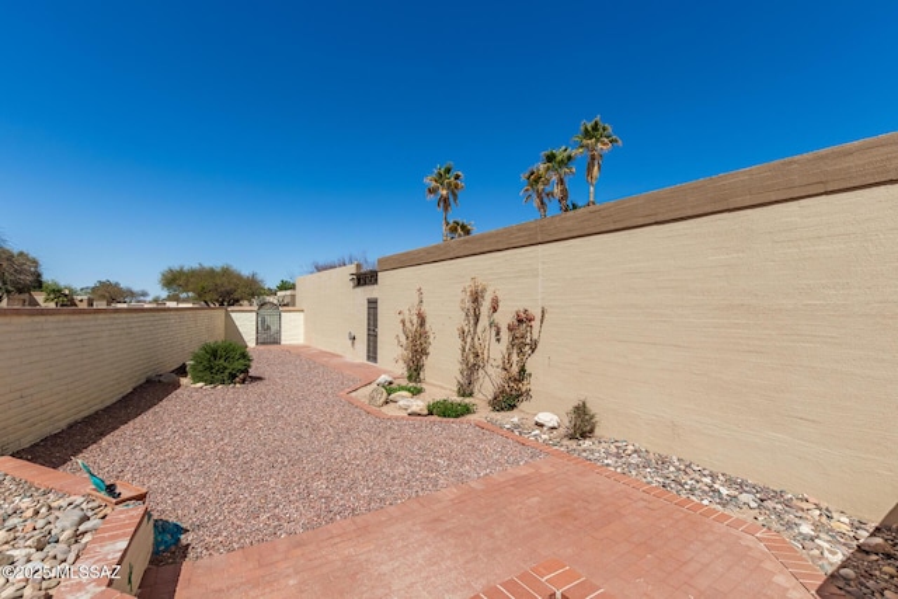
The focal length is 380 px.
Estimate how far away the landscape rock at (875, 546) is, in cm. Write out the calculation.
Opposite edges: (858, 547), (897, 552)
Real span ≈ 32.8 cm
Span in pixels = √((897 − 858)² + (552 − 547)²) = 39 px
Depth = focal length × real span ÷ span in pixels = 380 × 32.8 ÷ 39 = 319.6 cm
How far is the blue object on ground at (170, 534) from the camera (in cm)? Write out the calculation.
Opposite edges: (159, 518), (159, 554)
Real span ≈ 30.4 cm
Span in pixels = 554 − 518 = 36 px
Depth = focal length × real span ÷ span in pixels = 380 × 30.4 ÷ 36 = 320.9 cm
